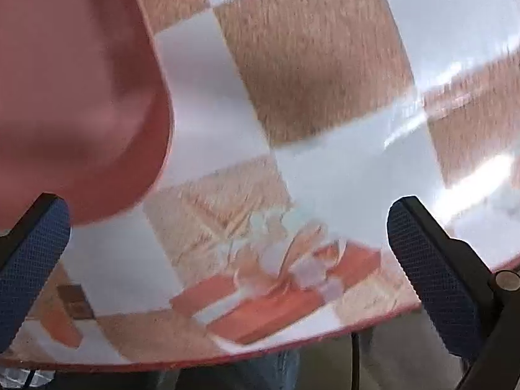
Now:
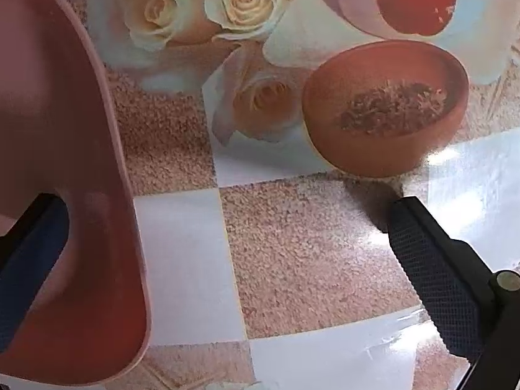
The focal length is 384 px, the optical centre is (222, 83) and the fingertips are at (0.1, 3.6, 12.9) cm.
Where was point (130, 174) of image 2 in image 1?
[148, 16]
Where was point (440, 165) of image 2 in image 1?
out of view
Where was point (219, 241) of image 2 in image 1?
[223, 54]
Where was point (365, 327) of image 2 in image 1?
[373, 122]
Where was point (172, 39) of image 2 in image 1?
out of view
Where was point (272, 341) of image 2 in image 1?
[293, 149]
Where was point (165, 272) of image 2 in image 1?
[189, 95]
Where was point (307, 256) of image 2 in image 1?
[296, 52]
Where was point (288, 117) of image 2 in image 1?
out of view
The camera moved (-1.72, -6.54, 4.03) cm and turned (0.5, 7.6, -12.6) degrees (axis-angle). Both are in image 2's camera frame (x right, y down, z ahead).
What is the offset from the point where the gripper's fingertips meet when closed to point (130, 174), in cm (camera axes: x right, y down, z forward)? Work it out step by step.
In image 1: (148, 16)
Lens distortion: small
With the camera's turn undone = (148, 16) rotated by (-0.5, -7.6, 12.6) degrees = (111, -3)
Shift in y = -3 − 174 = -177 px
Pixels from centre = -3 − 83 = -86 px
Depth = (focal length × move down − pixels from centre × move ahead) / shift = (384 × (-6.54) − (-86) × 4.03) / (-177) = (-2511.36 − (-346.58)) / (-177) = -2164.78 / (-177) = 12.2 cm
Right of the camera ≈ -3.1 cm
Down from the camera ≈ 3.0 cm
From the fingertips = (right, down, depth) − fingertips = (-3.1, 3.0, 12.2) − (0.1, 3.6, 12.9) = (-3.2, -0.6, -0.7) cm
Between the fingers? maybe
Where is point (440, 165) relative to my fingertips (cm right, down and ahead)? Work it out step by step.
In image 1: out of view, so can't triangulate
Estimated depth ≈ 11.0 cm
Right of the camera ≈ 7.2 cm
Down from the camera ≈ 2.7 cm
From the fingertips = (right, down, depth) − fingertips = (7.2, 2.7, 11.0) − (0.1, 3.6, 12.9) = (7.1, -0.9, -1.9) cm
Between the fingers? no
